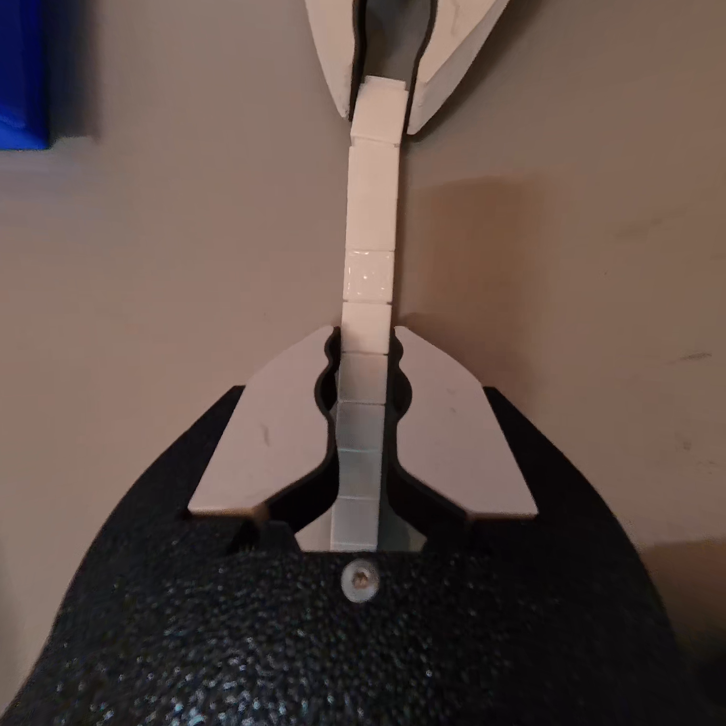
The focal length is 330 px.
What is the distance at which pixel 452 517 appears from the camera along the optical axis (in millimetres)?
64

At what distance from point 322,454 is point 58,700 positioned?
0.159 ft

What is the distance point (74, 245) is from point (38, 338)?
0.050m

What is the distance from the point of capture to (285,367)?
0.331 feet

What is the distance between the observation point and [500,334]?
0.146 meters

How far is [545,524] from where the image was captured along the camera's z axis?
0.061m

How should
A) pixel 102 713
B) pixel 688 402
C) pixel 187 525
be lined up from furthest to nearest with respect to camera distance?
pixel 688 402 → pixel 187 525 → pixel 102 713

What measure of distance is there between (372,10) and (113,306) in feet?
0.589

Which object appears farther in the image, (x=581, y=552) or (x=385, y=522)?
(x=385, y=522)

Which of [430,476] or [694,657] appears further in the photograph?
[694,657]

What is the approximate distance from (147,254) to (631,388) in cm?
23.1

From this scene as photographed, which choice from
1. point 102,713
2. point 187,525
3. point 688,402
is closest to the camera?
point 102,713

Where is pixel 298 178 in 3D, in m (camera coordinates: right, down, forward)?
(-0.029, -0.085, 0.147)

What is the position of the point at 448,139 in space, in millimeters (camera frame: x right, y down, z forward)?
(38, -98, 141)

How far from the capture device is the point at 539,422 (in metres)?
0.148

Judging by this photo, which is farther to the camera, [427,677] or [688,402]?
[688,402]

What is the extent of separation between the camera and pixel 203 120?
0.148 metres

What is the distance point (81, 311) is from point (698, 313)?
28.3 centimetres

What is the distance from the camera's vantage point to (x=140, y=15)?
14.6cm

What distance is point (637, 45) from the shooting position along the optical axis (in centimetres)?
13.2

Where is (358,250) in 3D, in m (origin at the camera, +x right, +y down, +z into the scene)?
(-0.001, -0.046, 0.131)

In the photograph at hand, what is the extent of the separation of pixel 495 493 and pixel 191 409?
145 mm

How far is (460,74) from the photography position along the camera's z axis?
0.115 m
